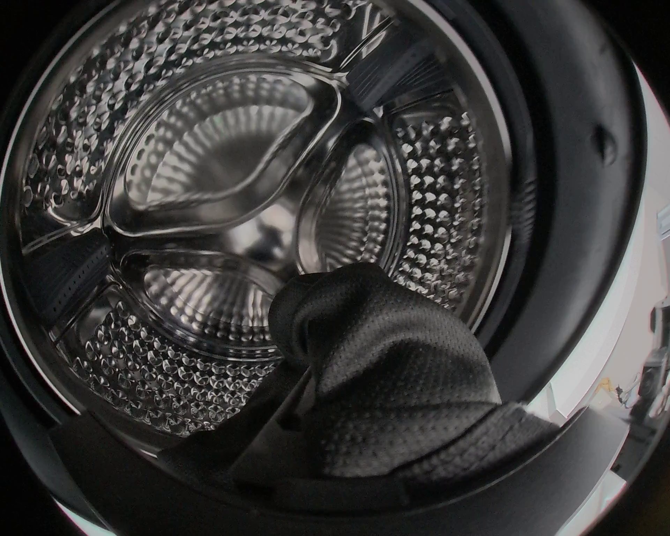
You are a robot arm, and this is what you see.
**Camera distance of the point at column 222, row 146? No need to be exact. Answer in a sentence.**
From the viewpoint of this photo, the point at column 222, row 146 is 18 centimeters away.

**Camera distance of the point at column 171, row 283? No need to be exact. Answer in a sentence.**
From the viewpoint of this photo, the point at column 171, row 283 is 21 centimeters away.

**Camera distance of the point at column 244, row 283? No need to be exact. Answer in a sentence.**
From the viewpoint of this photo, the point at column 244, row 283 is 25 centimeters away.

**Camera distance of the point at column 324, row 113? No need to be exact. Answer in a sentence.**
From the viewpoint of this photo, the point at column 324, row 113 is 21 centimeters away.

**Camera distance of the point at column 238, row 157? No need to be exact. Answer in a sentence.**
From the viewpoint of this photo, the point at column 238, row 157 is 19 centimeters away.

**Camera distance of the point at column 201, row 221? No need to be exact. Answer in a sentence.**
From the viewpoint of this photo, the point at column 201, row 221 is 19 centimeters away.

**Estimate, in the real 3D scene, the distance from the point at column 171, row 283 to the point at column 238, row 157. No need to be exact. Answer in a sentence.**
Taking depth into account, the point at column 171, row 283 and the point at column 238, row 157 are 20 centimeters apart.

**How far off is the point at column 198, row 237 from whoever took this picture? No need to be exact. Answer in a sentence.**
The camera sees the point at column 198, row 237 at a depth of 20 centimeters.

